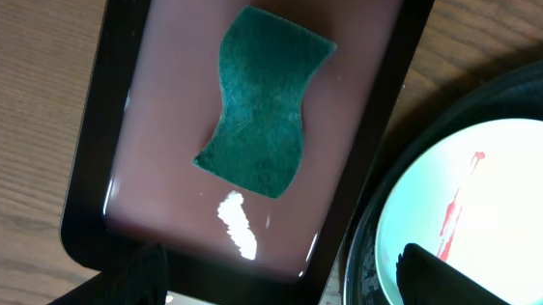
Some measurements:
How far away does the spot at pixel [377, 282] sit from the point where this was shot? The spot at pixel [377, 282] sits about 25.7 centimeters away.
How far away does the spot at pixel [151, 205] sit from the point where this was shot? The spot at pixel [151, 205] sits about 25.3 centimeters away.
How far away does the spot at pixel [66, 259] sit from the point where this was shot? The spot at pixel [66, 259] sits about 27.0 centimeters away.
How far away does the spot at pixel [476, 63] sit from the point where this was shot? The spot at pixel [476, 63] sits about 22.4 centimeters away.
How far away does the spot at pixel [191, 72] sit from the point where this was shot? The spot at pixel [191, 72] sits about 23.2 centimeters away.
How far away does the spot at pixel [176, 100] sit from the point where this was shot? The spot at pixel [176, 100] sits about 23.6 centimeters away.
